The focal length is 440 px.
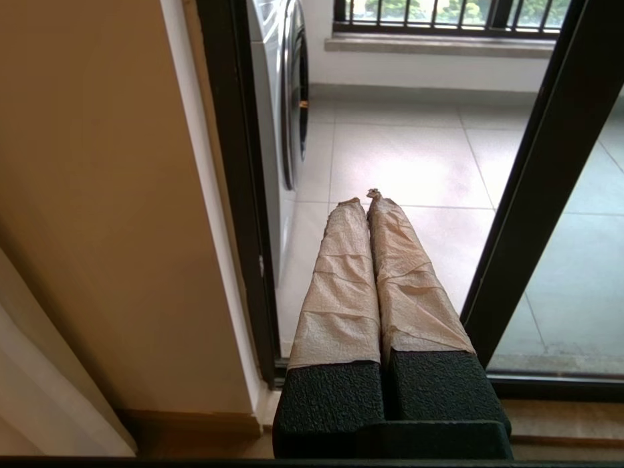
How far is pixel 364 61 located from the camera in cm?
198.4

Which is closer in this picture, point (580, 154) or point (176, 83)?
point (176, 83)

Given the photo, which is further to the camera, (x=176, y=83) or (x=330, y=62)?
(x=330, y=62)

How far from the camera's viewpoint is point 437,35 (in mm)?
1981

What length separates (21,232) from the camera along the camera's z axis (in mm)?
565

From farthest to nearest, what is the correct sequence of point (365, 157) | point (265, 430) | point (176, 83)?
point (365, 157) → point (265, 430) → point (176, 83)

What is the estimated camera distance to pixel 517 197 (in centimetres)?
62.1

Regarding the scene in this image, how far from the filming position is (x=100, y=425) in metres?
0.761

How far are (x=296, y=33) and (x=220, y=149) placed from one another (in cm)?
66.6

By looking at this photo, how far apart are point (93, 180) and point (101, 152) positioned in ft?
0.141

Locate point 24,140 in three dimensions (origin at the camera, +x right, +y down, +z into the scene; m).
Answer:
(-0.303, -0.098, 0.470)

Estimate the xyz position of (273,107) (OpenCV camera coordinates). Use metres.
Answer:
(-0.075, -0.251, 0.866)

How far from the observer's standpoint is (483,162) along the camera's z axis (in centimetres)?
167.2

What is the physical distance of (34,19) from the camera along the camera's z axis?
38.4 cm

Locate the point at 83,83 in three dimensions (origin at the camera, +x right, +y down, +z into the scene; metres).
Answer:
(-0.217, -0.142, 0.421)

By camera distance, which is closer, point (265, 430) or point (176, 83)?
point (176, 83)

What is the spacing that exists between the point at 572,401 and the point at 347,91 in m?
1.583

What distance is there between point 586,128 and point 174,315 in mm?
622

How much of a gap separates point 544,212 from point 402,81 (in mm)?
1538

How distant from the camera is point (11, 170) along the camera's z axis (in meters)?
0.498

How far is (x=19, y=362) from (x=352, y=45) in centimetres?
178.7

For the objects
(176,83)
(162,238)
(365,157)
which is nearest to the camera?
(176,83)

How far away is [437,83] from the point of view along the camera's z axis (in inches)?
78.60
